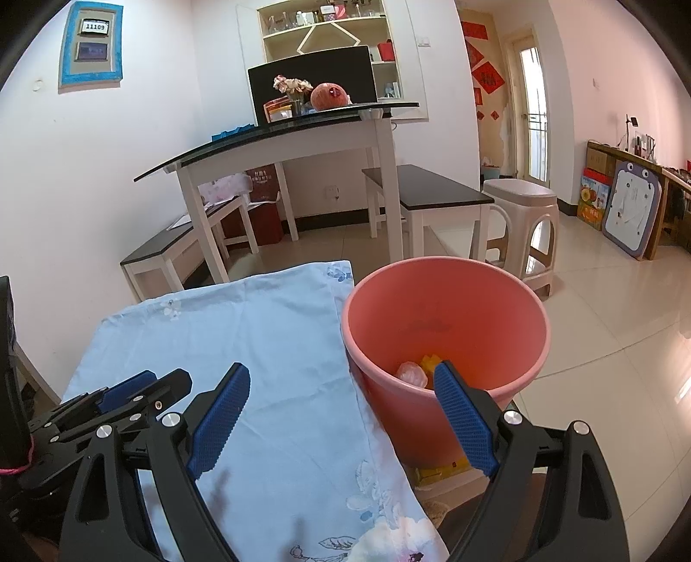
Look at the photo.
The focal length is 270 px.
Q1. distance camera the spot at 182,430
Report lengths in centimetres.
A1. That's 6.4 centimetres.

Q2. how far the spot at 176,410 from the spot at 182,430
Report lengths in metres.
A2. Looks like 0.233 metres.

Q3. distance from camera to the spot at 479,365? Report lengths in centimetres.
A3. I'd estimate 35.7 centimetres.

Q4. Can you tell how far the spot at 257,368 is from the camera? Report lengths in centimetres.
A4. About 27.7 centimetres from the camera.

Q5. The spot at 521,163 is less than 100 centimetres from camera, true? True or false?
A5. False

